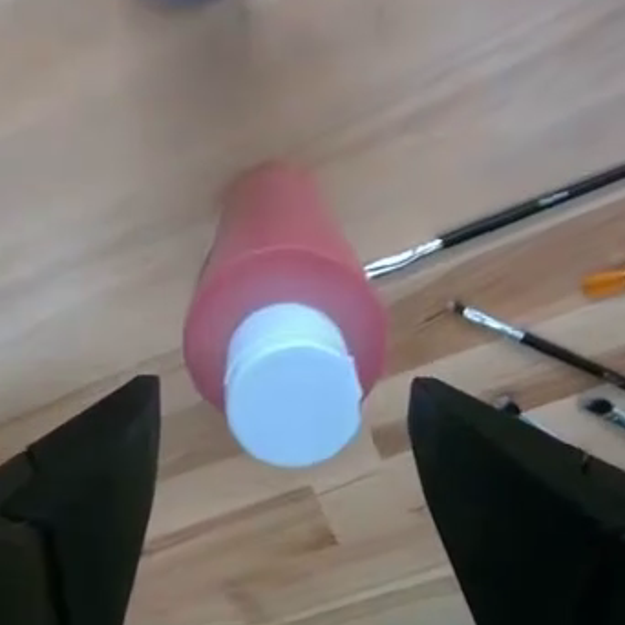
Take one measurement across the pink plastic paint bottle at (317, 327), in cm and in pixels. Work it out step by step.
True size ≈ 4.6 cm
Edge pixels: (198, 288), (384, 349)
Apparent size = √((384 − 198)² + (349 − 288)²) = 196 px
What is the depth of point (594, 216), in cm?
25.9
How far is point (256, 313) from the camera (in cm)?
12.8
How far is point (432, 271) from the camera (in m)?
0.27
